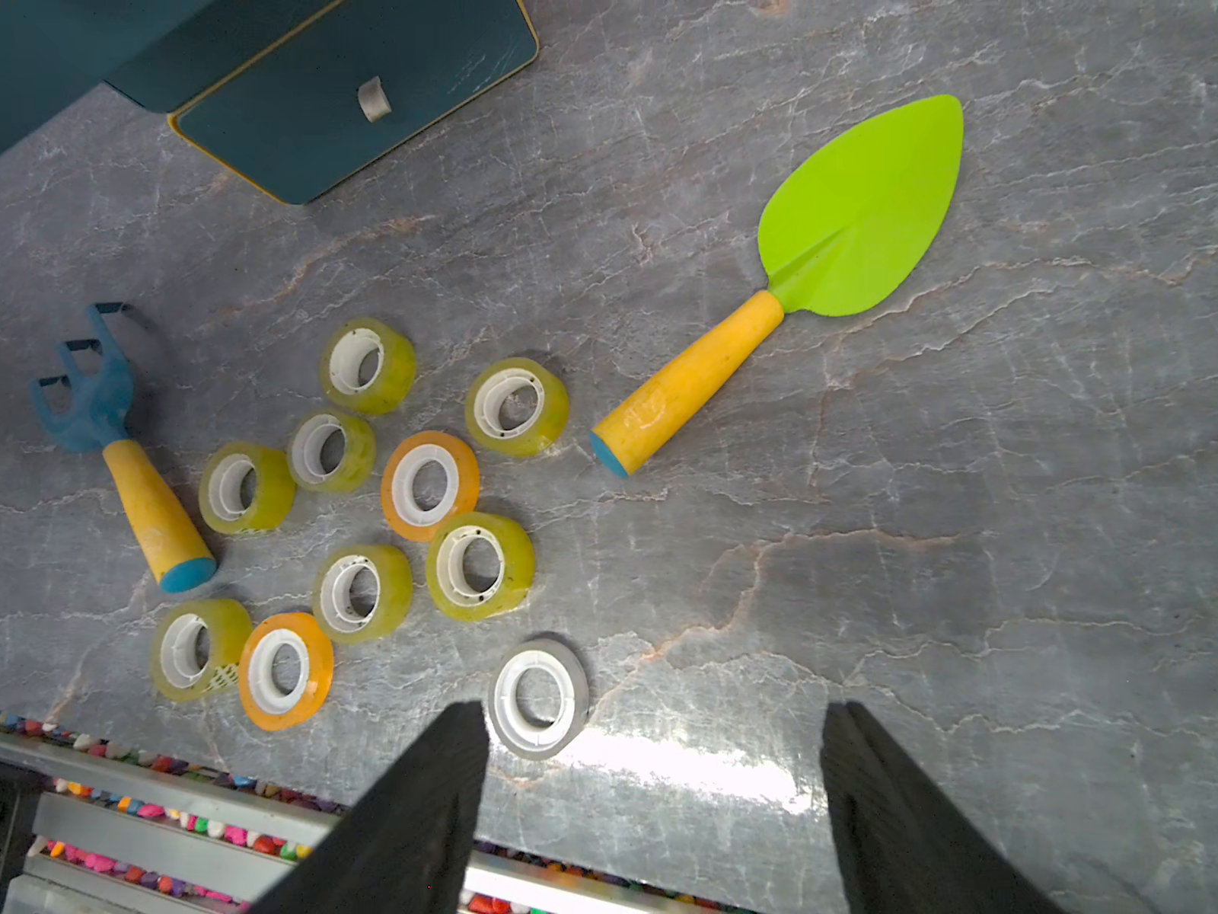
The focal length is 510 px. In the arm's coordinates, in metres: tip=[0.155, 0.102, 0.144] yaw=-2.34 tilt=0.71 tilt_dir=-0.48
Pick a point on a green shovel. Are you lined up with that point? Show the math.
Green shovel: pixel (855, 211)
Going straight down, the gripper lands at: (723, 639)
Gap right in the image ≈ 0.065 m
Gap up in the image ≈ 0.179 m
Image right, in the arm's axes = (cos(yaw), sin(yaw)) = (cos(-2.34), sin(-2.34)) = (-0.696, -0.718)
Image up, in the arm's axes = (-sin(yaw), cos(yaw)) = (0.718, -0.696)
Move = gap right × image right + gap up × image up = 0.065 × (-0.696, -0.718) + 0.179 × (0.718, -0.696) = (0.083, -0.171) m
New position = tip + move = (0.155, 0.102) + (0.083, -0.171) = (0.238, -0.069) m
Distance to move = √(0.083² + (-0.171)²) = 0.190 m
Lined up (within 0.02 m)? 0.190 ≥ 0.02, so no
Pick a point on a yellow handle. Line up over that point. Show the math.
Yellow handle: pixel (632, 433)
Going straight down, the gripper lands at: (723, 639)
Gap right in the image ≈ -0.032 m
Gap up in the image ≈ 0.079 m
Image right, in the arm's axes = (cos(yaw), sin(yaw)) = (cos(-2.34), sin(-2.34)) = (-0.696, -0.718)
Image up, in the arm's axes = (-sin(yaw), cos(yaw)) = (0.718, -0.696)
Move = gap right × image right + gap up × image up = -0.032 × (-0.696, -0.718) + 0.079 × (0.718, -0.696) = (0.079, -0.032) m
New position = tip + move = (0.155, 0.102) + (0.079, -0.032) = (0.234, 0.070) m
Distance to move = √(0.079² + (-0.032)²) = 0.085 m
Lined up already (within 0.02 m)? 0.085 ≥ 0.02, so no
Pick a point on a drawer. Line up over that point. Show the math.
Drawer: pixel (282, 122)
Going straight down, the gripper lands at: (723, 639)
Gap right in the image ≈ -0.224 m
Gap up in the image ≈ 0.243 m
Image right, in the arm's axes = (cos(yaw), sin(yaw)) = (cos(-2.34), sin(-2.34)) = (-0.696, -0.718)
Image up, in the arm's axes = (-sin(yaw), cos(yaw)) = (0.718, -0.696)
Move = gap right × image right + gap up × image up = -0.224 × (-0.696, -0.718) + 0.243 × (0.718, -0.696) = (0.330, -0.008) m
New position = tip + move = (0.155, 0.102) + (0.330, -0.008) = (0.485, 0.094) m
Distance to move = √(0.330² + (-0.008)²) = 0.330 m
Lined up already (within 0.02 m)? 0.330 ≥ 0.02, so no
